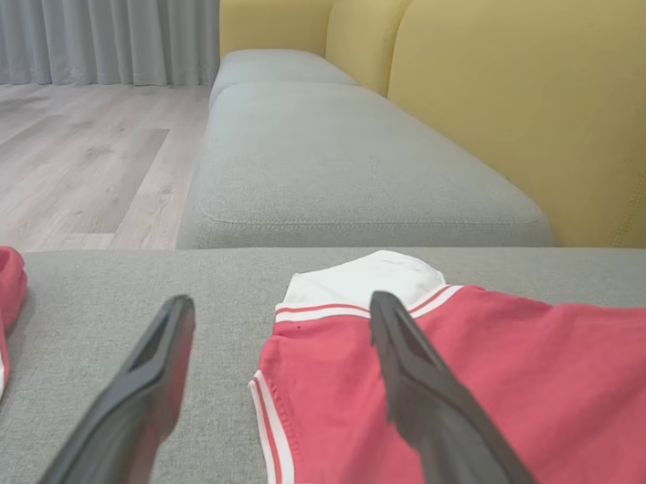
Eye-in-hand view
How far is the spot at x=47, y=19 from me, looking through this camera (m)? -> About 3.159 metres from the camera.
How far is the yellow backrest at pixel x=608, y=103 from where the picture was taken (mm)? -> Looks like 669 millimetres.
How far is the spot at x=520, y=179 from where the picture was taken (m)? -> Looks like 0.850 metres.
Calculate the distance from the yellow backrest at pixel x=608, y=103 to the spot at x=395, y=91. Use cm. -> roughly 91.3 centimetres
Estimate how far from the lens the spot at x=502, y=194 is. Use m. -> Around 0.726 metres.
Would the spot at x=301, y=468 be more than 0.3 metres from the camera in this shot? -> No
